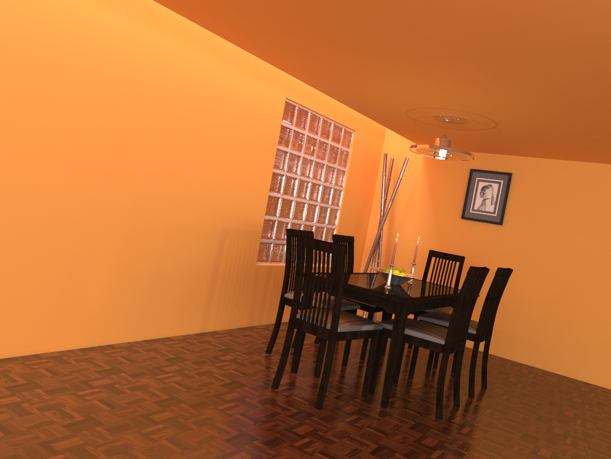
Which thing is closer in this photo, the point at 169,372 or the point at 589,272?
the point at 169,372

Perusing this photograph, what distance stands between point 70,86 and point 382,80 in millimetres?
1610

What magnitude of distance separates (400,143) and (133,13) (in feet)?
9.99

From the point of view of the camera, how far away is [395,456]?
7.13 ft

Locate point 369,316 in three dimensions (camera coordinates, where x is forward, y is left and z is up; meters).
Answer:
(3.58, -0.43, -0.59)

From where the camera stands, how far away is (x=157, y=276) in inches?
124

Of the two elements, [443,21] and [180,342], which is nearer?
[443,21]

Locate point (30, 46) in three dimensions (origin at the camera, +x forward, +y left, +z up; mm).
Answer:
(2333, 1214, 804)

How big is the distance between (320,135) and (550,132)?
5.66ft

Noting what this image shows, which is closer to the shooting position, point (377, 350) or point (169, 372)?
point (169, 372)

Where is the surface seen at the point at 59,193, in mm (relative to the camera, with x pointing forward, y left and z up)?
(2562, 1189, 175)

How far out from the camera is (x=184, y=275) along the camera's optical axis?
333cm

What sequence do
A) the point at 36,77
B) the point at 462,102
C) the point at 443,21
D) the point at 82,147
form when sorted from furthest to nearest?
the point at 462,102
the point at 82,147
the point at 36,77
the point at 443,21

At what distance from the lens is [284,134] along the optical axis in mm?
3956

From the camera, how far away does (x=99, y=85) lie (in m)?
2.64

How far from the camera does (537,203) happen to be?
175 inches

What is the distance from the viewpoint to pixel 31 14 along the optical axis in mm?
2315

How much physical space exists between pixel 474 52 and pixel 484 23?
33 cm

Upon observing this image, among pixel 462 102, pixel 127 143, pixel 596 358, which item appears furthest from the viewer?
pixel 596 358

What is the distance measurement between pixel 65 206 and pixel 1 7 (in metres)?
0.91

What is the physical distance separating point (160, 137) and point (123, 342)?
1186 millimetres

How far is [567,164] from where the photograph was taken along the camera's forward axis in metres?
4.33

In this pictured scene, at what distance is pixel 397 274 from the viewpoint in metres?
3.21
